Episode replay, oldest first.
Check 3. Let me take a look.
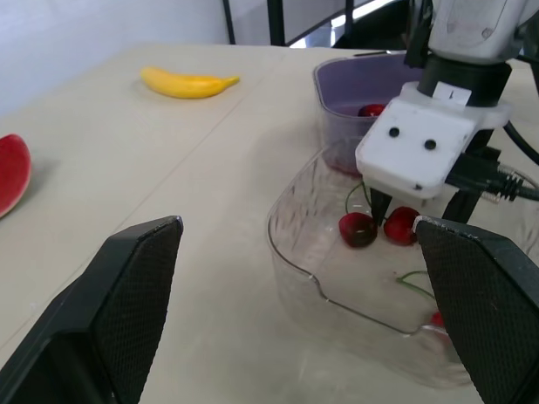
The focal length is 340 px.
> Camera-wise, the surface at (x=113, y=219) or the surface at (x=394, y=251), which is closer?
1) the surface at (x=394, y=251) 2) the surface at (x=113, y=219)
1
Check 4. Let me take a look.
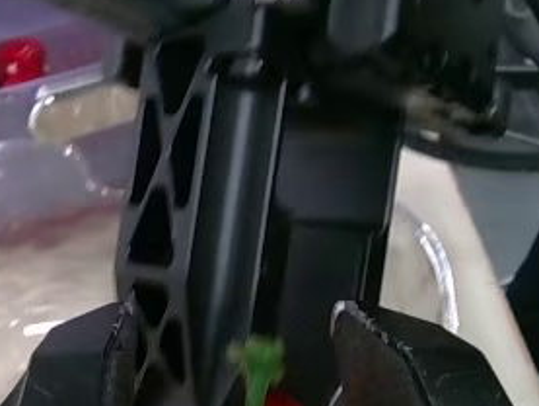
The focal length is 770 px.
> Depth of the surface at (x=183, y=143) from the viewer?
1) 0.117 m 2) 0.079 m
1
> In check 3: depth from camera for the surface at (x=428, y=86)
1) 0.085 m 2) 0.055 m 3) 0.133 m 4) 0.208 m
4
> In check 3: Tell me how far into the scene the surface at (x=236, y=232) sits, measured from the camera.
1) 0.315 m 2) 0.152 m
1
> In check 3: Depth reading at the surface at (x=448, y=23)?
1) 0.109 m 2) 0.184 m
2
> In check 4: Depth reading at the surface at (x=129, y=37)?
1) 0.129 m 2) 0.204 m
1
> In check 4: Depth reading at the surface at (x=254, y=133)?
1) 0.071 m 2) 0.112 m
2
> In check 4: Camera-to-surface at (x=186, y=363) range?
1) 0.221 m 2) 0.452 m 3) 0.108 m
3
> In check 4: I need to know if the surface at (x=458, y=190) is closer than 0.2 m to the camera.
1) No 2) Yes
1
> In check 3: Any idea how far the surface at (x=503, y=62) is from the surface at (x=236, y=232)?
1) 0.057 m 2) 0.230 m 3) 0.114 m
2
